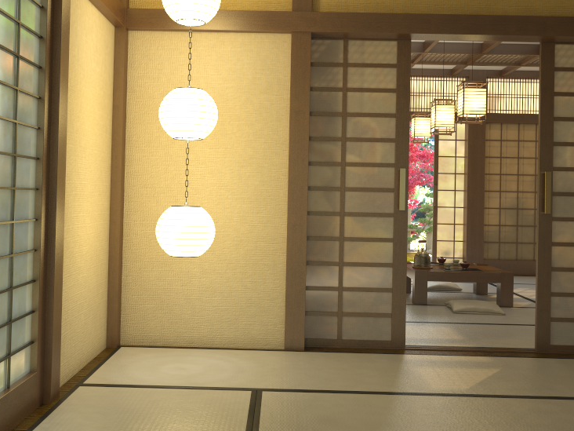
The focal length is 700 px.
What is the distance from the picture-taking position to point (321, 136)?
5.03 meters

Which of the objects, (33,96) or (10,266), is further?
(33,96)

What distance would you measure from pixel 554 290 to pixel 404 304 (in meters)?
1.09

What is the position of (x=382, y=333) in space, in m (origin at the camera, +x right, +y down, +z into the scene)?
(0.69, 0.85, 5.08)

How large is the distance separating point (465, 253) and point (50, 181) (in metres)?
7.79

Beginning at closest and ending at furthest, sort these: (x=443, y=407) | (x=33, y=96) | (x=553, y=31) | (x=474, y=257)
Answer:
(x=33, y=96)
(x=443, y=407)
(x=553, y=31)
(x=474, y=257)

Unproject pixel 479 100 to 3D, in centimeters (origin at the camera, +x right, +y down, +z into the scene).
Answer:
(177, -106, 640)

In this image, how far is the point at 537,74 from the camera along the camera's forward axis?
33.4 feet

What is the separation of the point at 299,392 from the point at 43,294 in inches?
57.1

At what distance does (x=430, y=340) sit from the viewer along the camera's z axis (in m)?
5.36

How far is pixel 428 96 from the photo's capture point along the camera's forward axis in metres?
10.3

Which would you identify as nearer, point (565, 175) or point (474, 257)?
point (565, 175)

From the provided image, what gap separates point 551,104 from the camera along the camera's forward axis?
5.04m

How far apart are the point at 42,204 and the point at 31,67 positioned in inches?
26.2

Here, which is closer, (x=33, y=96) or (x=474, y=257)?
(x=33, y=96)

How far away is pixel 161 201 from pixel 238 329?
1.06 metres

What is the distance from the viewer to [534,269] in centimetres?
1028

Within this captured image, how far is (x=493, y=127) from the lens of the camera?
33.7 ft

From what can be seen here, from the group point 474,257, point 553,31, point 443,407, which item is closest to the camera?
point 443,407

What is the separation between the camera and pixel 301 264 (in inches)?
192

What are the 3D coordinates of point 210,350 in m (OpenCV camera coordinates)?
(-0.52, 0.92, 4.79)

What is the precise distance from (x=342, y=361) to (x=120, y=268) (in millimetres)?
1654

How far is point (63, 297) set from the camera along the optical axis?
151 inches
